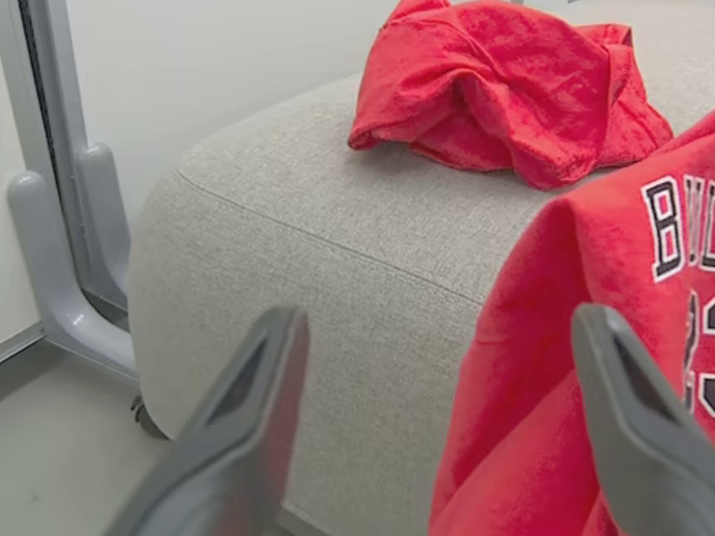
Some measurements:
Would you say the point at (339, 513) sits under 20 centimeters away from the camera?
nope
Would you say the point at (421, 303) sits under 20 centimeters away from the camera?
nope
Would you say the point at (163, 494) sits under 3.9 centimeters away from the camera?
nope
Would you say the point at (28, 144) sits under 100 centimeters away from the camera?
yep
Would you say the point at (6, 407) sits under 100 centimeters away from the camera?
yep
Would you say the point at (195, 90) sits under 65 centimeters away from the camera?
nope
